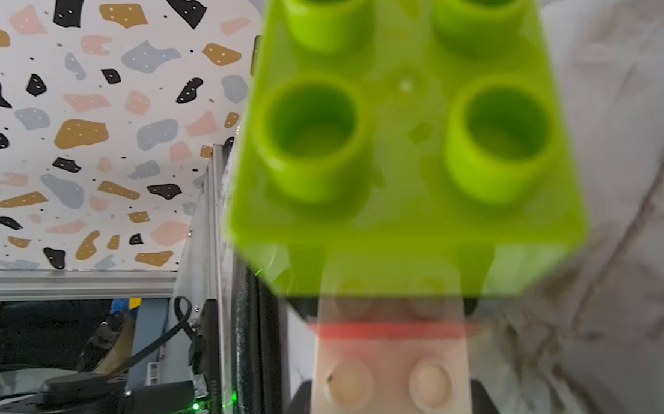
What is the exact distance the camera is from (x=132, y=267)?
0.726 meters

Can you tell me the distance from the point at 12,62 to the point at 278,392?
0.441 meters

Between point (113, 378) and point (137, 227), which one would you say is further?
point (137, 227)

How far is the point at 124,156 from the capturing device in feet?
1.878

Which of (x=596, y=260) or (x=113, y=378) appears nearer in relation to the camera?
(x=596, y=260)

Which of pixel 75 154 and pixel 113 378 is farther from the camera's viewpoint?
pixel 75 154

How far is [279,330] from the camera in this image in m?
0.265

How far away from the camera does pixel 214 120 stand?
1.819 feet

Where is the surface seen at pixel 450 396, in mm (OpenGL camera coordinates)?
(23, -33, -75)

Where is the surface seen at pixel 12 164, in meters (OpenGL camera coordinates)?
(-0.381, 0.052, -0.553)

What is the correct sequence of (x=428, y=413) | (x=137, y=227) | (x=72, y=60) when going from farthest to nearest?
(x=137, y=227) > (x=72, y=60) > (x=428, y=413)

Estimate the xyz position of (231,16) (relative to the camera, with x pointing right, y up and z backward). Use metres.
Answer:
(-0.109, 0.200, -0.459)

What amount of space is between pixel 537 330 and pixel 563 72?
0.066 meters

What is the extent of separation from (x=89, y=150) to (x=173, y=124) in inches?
4.17

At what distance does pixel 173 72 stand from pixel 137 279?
36.8 cm

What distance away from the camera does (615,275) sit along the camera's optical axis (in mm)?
86

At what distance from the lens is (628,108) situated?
0.085m

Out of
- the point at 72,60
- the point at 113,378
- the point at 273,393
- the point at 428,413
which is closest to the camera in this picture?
the point at 428,413

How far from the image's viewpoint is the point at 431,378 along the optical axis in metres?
0.076

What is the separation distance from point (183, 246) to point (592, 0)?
2.279ft

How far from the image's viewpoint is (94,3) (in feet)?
1.422

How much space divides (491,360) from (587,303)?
36 mm

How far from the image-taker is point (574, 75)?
0.098m
